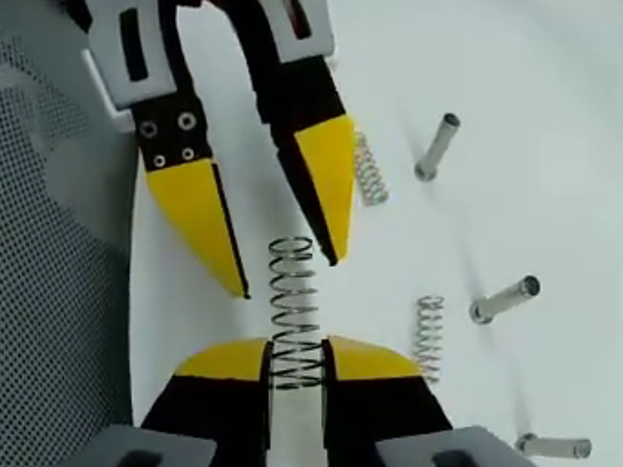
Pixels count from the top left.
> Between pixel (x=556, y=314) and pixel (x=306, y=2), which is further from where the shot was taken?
pixel (x=556, y=314)
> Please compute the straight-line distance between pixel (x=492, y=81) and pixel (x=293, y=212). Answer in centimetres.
~23.5 centimeters
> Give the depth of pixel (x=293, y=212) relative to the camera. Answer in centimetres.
~25.1 centimeters
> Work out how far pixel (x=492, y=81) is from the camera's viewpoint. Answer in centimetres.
~31.9 centimeters
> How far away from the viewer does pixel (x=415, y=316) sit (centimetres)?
~22.6 centimeters
